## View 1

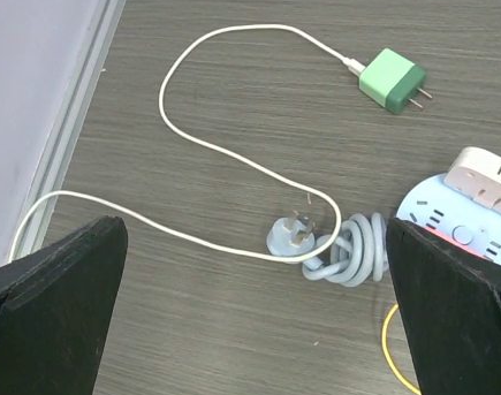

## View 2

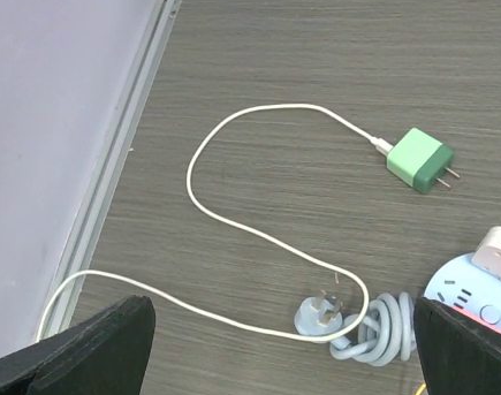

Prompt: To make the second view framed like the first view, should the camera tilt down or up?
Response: down

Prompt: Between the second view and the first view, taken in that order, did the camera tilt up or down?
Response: down

